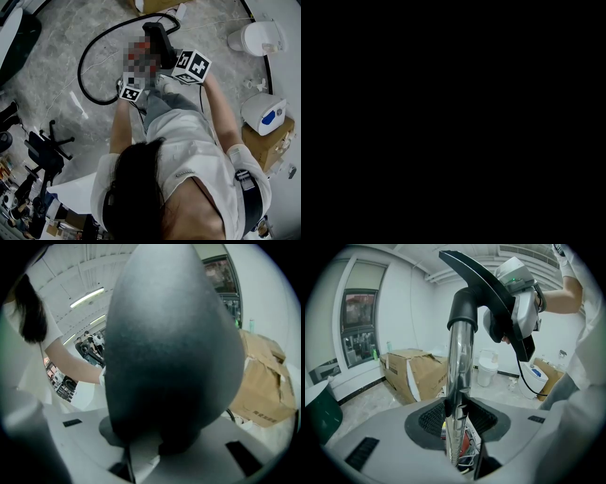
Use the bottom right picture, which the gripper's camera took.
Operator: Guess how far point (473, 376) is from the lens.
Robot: About 1564 mm.
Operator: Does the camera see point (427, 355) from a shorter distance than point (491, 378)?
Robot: Yes.
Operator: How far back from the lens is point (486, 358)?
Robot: About 1362 mm.
